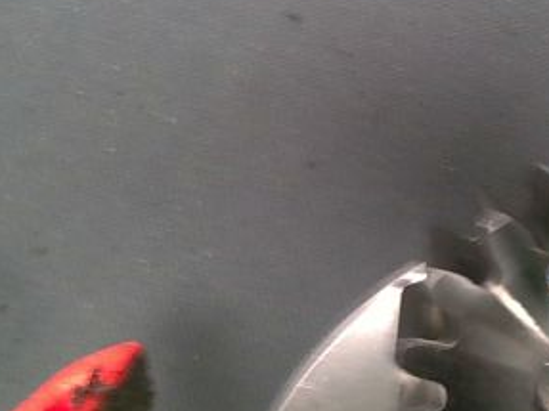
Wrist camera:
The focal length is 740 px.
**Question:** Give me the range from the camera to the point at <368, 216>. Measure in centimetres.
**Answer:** 12.6 cm

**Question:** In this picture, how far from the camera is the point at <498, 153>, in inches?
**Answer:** 4.7 in

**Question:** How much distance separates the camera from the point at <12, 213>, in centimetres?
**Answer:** 13.6 cm

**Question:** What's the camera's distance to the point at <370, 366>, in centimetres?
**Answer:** 12.6 cm

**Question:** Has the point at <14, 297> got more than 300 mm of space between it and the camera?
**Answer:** no

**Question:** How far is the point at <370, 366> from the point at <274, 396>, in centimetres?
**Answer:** 1.9 cm

